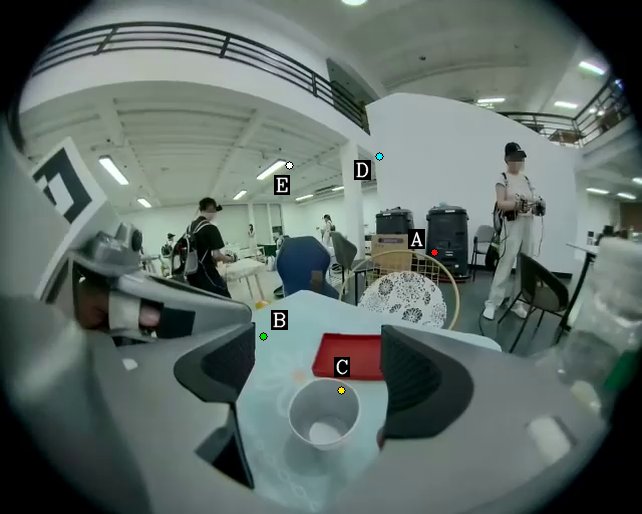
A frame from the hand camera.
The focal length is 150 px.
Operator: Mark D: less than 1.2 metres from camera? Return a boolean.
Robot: False
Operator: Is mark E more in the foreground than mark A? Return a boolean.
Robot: False
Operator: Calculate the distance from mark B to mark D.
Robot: 3.5 metres
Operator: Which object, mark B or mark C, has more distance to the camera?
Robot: Mark B
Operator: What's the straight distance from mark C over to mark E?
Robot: 4.4 metres
